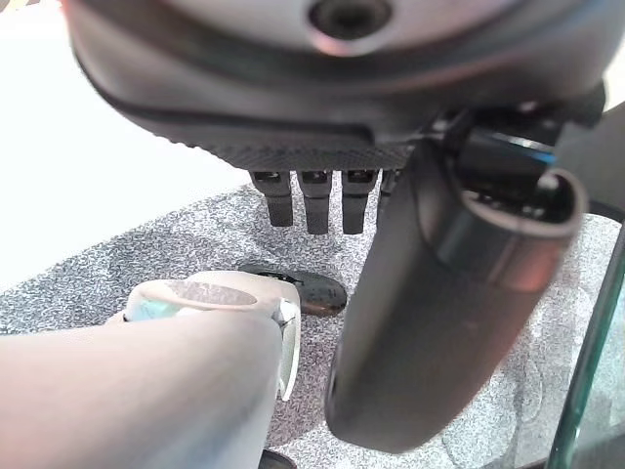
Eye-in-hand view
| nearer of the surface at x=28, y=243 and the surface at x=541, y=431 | The surface at x=28, y=243. |
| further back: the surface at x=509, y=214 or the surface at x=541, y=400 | The surface at x=541, y=400. |
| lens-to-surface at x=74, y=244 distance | 0.455 m. |
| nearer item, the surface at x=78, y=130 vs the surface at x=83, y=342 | The surface at x=83, y=342. |
